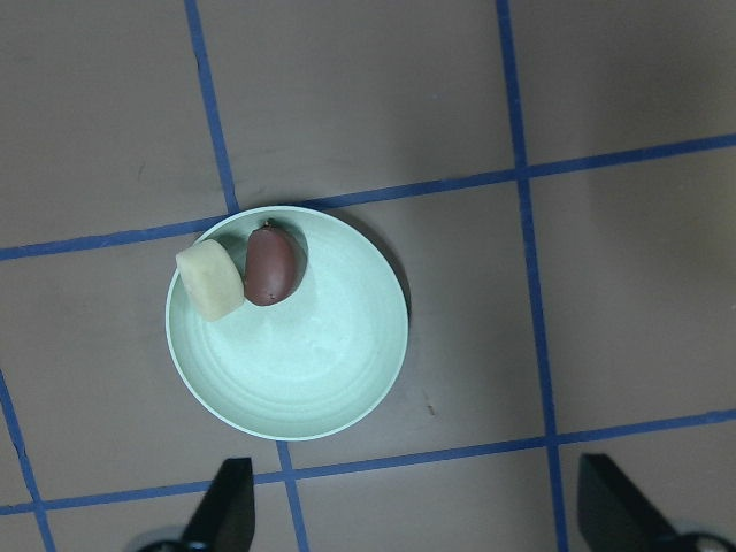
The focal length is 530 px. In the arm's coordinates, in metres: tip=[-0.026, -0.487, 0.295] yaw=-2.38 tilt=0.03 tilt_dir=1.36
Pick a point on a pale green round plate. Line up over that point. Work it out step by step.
Pale green round plate: at (292, 370)
Spot straight below the gripper: (396, 303)
Offset right in the picture ~ -0.093 m
Offset up in the picture ~ -0.062 m
Picture right, in the arm's axes = (cos(yaw), sin(yaw)) = (cos(-2.38), sin(-2.38)) = (-0.724, -0.690)
Picture up, in the arm's axes = (-sin(yaw), cos(yaw)) = (0.690, -0.724)
Move = offset right * picture right + offset up * picture up = -0.093 * (-0.724, -0.690) + (-0.062) * (0.690, -0.724) = (0.025, 0.109) m
New position = tip + move = (-0.026, -0.487) + (0.025, 0.109) = (-0.001, -0.378) m
Length of the move = sqrt(0.025**2 + 0.109**2) = 0.112 m
Already lined up (within 0.02 m)? 0.112 >= 0.02, so no
